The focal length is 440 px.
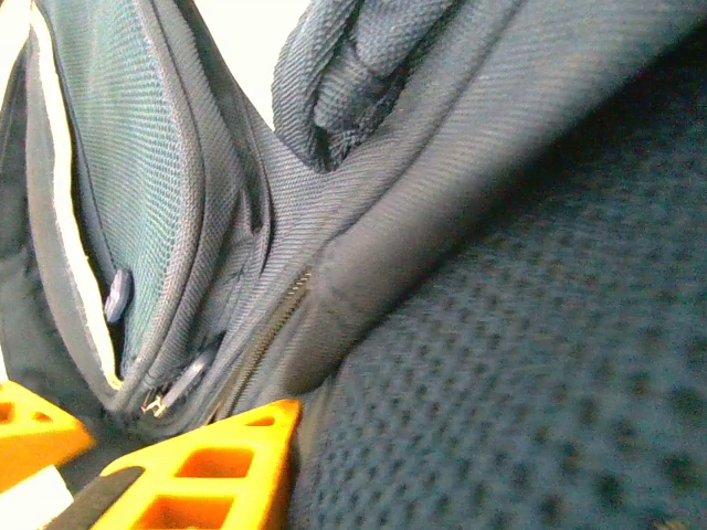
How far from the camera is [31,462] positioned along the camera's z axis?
0.174 m

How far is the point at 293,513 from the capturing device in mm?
63

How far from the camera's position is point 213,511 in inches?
2.37

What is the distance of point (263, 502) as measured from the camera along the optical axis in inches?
2.24

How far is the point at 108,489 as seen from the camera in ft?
0.193

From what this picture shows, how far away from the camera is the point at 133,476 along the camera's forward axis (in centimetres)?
6.2

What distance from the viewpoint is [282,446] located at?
0.071 metres

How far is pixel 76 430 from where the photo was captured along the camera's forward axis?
0.174 metres

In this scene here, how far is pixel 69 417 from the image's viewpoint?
0.174 m
